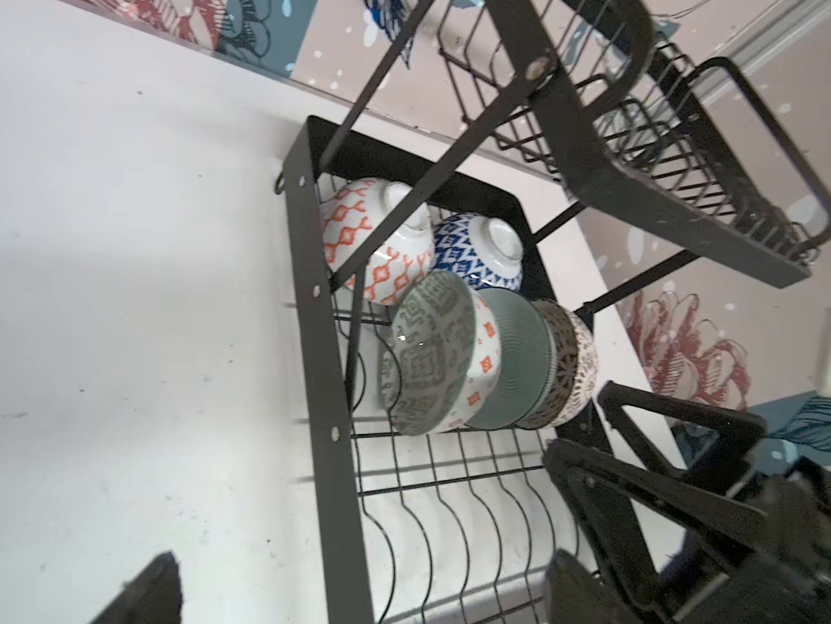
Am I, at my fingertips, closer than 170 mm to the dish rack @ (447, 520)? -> no
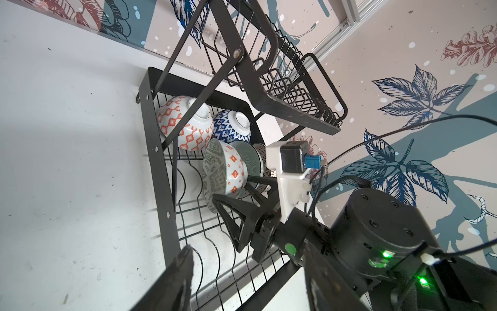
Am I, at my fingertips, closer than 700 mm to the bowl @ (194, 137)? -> yes
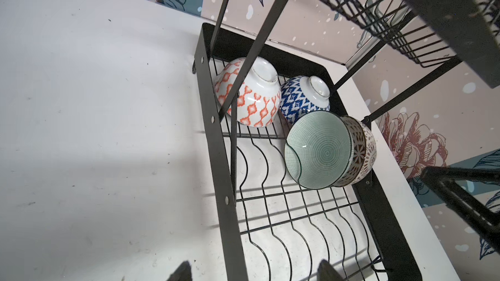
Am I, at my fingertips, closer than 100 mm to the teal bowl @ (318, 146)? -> no
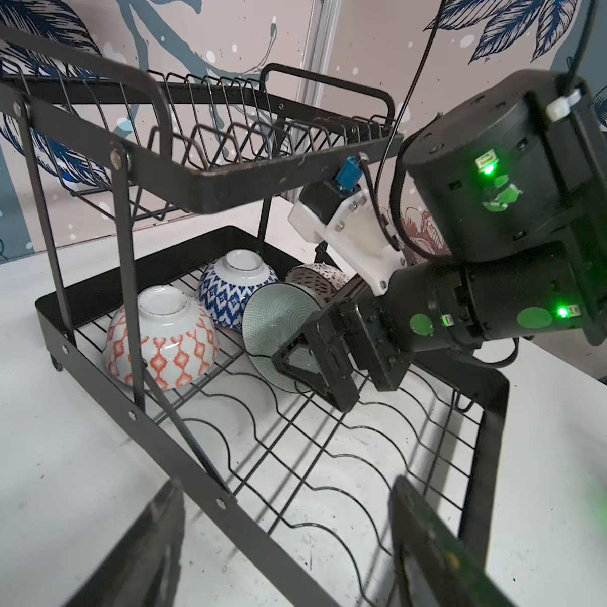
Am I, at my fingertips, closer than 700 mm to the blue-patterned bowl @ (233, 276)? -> yes
